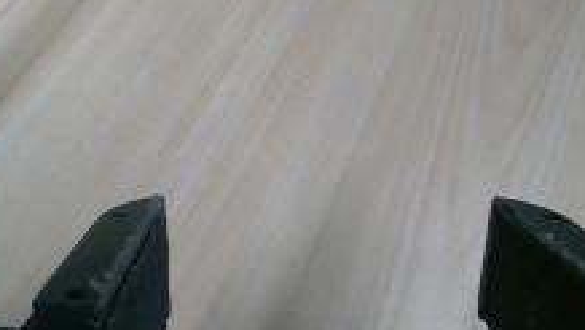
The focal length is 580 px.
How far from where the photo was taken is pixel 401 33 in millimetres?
189

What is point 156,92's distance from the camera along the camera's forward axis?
157 millimetres

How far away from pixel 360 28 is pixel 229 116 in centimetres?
5.6

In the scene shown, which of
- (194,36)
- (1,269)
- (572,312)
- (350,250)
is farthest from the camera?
(194,36)

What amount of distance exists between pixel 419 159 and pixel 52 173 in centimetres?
9.9

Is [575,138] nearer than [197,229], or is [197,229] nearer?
[197,229]

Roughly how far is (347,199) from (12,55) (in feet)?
0.316

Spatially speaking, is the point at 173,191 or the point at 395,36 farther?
the point at 395,36

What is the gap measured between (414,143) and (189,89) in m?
0.066

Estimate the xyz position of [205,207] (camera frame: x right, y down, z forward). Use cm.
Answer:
(-2.2, 1.1, 14.4)

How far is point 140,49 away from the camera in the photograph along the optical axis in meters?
0.162

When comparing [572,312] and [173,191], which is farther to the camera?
[173,191]

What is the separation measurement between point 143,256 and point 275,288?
62mm

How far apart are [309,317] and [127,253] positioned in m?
0.070

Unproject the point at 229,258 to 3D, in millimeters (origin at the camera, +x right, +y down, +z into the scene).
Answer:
(-15, 23, 140)

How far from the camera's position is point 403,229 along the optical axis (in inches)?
6.12

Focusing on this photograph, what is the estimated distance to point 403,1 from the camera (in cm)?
19.6

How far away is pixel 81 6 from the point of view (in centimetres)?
16.5

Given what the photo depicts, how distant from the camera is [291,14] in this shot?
0.595ft

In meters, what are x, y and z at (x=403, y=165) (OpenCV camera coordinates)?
(0.031, 0.000, 0.165)

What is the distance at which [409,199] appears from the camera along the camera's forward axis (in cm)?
16.0

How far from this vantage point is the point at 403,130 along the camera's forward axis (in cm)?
17.1

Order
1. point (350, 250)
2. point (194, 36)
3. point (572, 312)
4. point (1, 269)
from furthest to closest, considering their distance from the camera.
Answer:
1. point (194, 36)
2. point (350, 250)
3. point (1, 269)
4. point (572, 312)
